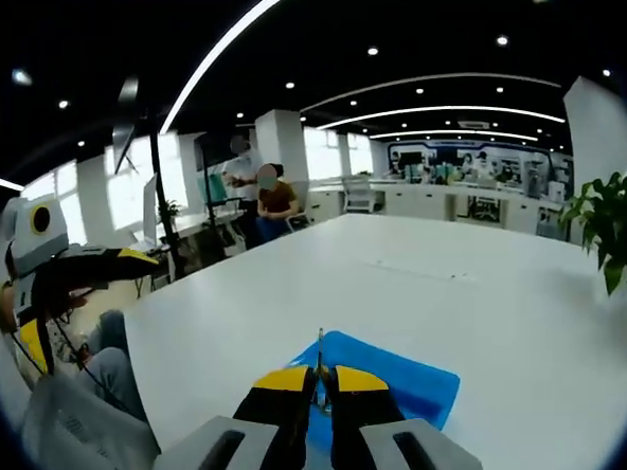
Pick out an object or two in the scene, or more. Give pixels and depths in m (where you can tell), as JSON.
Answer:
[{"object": "table", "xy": [327, 273], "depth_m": 0.540}, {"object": "tweezers", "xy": [319, 359]}, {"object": "container", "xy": [406, 387], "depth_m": 0.187}]

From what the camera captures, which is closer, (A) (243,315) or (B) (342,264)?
(A) (243,315)

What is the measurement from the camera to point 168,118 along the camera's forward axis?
8.396 ft

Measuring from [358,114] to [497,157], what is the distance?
3528mm

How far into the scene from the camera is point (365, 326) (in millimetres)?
329

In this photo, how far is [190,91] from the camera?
2.03 meters

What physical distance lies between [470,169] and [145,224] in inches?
230.66

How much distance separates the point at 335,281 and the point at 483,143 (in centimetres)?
589.4

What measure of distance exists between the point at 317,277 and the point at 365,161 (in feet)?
18.83

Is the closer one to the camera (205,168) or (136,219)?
(205,168)

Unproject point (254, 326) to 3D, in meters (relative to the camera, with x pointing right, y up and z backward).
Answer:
(-0.106, -0.161, -0.363)

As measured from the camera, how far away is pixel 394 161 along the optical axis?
551.8 cm

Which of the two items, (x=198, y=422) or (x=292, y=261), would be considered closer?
(x=198, y=422)

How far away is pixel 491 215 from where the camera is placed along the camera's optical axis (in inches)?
138.09

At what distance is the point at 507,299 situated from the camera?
30.4 cm

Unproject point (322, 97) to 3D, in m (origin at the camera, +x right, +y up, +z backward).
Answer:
(0.150, 2.637, -3.689)

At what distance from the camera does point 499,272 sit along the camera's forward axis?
1.321ft

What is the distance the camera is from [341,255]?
64.7 centimetres
